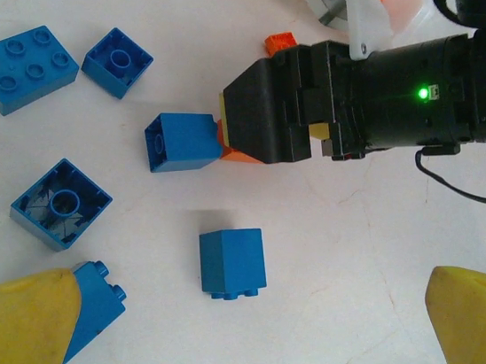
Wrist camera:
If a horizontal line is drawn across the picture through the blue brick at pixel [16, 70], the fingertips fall below it.
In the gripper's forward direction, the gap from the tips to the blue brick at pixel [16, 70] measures 4.8 in.
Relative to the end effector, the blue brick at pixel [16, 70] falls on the left.
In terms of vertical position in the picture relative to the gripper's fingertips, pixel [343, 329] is further down.
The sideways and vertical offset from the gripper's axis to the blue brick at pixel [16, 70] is 5.1 in to the left and 1.3 in up.
